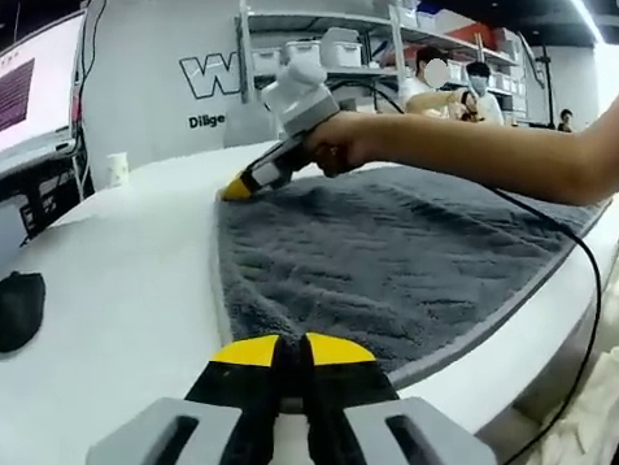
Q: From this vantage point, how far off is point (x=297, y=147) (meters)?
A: roughly 0.312 meters
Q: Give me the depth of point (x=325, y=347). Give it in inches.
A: roughly 3.7 inches
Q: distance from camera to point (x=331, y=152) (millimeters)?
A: roughly 308 millimeters
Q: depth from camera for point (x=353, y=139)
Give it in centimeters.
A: roughly 29.1 centimeters
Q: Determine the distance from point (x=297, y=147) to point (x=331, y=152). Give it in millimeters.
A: roughly 41 millimeters
